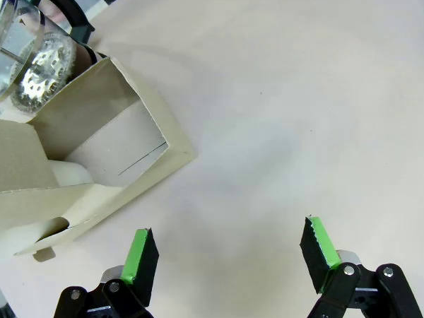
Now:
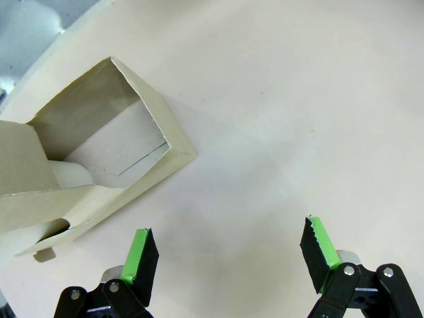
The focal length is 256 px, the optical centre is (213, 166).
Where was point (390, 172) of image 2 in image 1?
[390, 172]
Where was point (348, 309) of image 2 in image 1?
[348, 309]
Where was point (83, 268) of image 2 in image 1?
[83, 268]
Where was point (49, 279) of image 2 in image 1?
[49, 279]
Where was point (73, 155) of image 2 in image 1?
[73, 155]
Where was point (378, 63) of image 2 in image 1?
[378, 62]
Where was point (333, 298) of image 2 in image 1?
on the gripper
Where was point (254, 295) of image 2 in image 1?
[253, 295]
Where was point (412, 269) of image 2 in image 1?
[412, 269]
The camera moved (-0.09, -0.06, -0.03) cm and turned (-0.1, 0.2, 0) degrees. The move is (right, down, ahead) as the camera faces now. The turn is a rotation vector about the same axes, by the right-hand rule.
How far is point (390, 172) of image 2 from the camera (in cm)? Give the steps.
In image 1: (390, 172)
Lens distortion: too large to triangulate
Estimated depth ≈ 22.0 cm
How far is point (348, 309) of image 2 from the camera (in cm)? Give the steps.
In image 1: (348, 309)
Lens distortion: too large to triangulate
Estimated depth ≈ 21.5 cm
